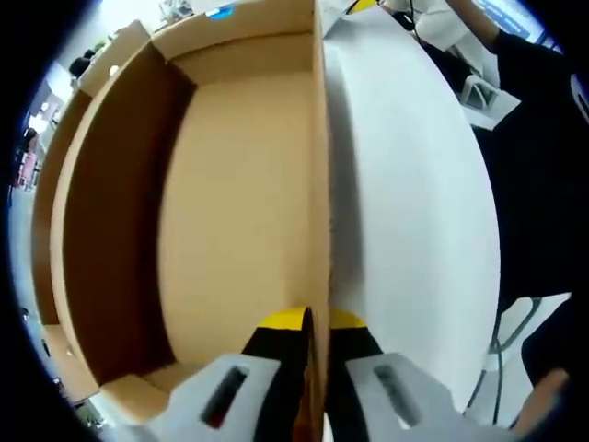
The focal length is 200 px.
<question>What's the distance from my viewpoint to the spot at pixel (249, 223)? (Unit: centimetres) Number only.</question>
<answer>13.2</answer>
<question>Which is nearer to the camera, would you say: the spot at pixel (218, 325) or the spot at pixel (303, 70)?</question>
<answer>spot at pixel (218, 325)</answer>
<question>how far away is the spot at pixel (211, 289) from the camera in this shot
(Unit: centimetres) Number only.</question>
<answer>12.6</answer>
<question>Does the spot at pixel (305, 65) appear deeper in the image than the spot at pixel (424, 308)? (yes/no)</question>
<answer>Yes.</answer>
